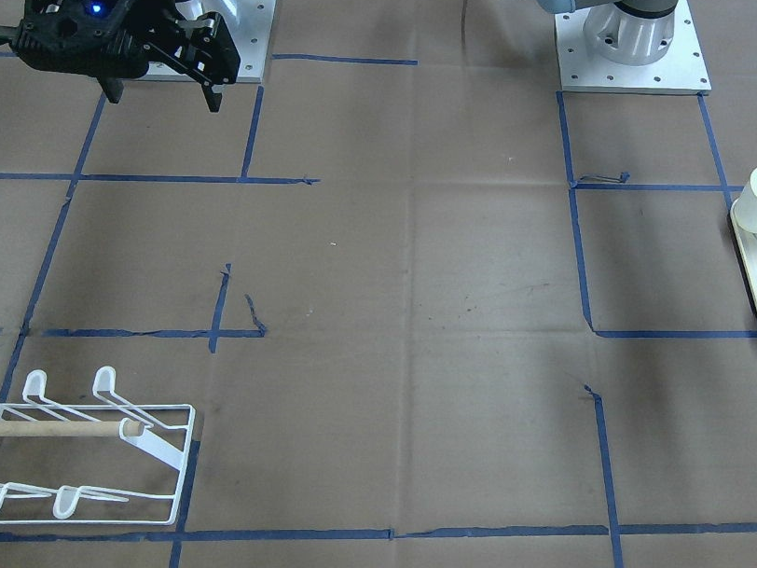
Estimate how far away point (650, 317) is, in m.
0.887
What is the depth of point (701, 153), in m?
1.029
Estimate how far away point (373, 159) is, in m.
0.989
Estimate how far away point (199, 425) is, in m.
0.779
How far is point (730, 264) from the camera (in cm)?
93.1
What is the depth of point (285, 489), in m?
0.753
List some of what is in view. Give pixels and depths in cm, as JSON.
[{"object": "white wire cup rack", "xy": [95, 480], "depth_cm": 74.5}]
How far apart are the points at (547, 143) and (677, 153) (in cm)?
20.7
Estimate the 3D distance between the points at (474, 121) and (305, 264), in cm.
35.4
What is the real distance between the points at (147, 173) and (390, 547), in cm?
62.5
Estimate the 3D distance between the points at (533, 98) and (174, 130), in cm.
56.6
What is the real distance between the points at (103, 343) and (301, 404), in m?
0.270
